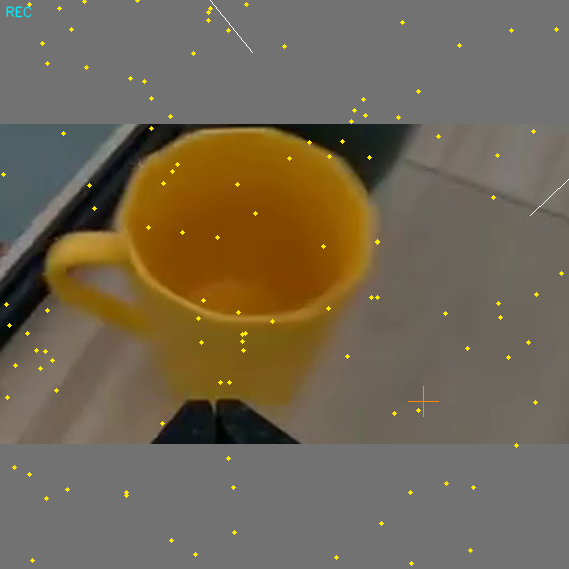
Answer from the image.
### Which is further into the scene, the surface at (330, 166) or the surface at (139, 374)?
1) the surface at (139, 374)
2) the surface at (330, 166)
1

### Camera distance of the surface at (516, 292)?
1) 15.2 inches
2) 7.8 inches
1

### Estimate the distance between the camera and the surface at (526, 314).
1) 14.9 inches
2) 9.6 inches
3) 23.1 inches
1

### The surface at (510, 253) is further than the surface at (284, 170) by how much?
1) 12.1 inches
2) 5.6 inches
2

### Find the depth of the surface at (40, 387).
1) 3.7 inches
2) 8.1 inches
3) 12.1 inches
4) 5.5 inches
3

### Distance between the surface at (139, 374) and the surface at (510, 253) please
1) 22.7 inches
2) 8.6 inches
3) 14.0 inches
2

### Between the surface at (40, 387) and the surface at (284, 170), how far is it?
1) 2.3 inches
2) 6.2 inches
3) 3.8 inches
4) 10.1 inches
2

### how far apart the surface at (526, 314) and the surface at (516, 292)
0.5 inches

